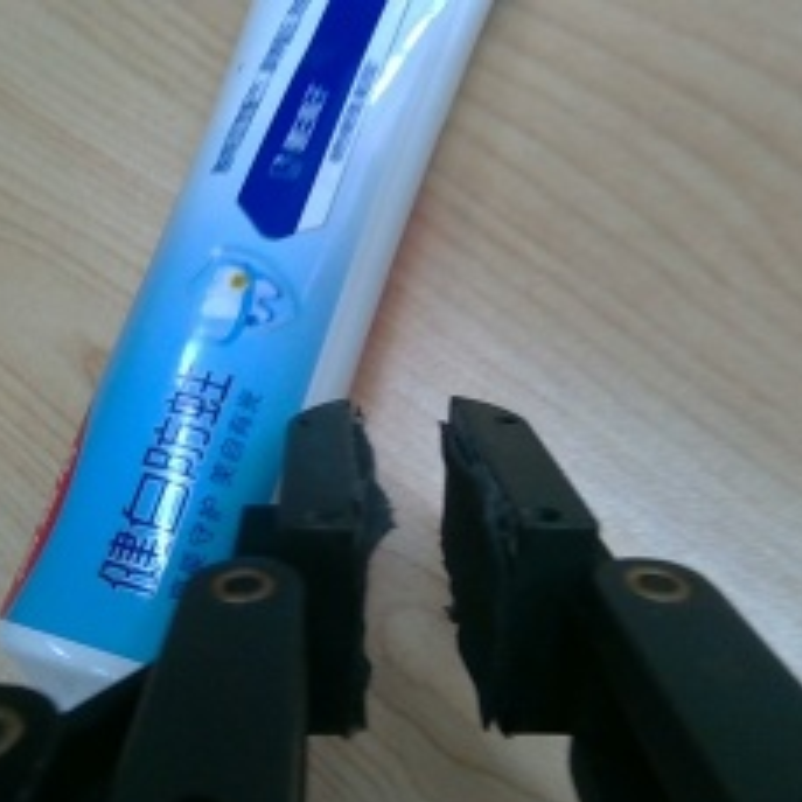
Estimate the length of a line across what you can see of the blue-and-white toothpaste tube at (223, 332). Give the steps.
Actual size ≈ 3.6 cm
Edge pixels: (139, 297), (349, 384)
Apparent size = √((349 - 139)² + (384 - 297)²) = 227 px
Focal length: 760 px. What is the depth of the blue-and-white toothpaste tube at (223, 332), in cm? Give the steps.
Distance from the camera = focal length × actual size / apparent size = 760 × 3.6 / 227 = 12.1 cm
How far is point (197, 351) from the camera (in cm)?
11.4
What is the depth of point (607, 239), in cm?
14.7
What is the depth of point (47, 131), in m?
0.175
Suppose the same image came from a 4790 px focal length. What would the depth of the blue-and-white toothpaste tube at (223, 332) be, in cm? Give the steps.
Distance from the camera = focal length × actual size / apparent size = 4790 × 3.6 / 227 = 76.0 cm
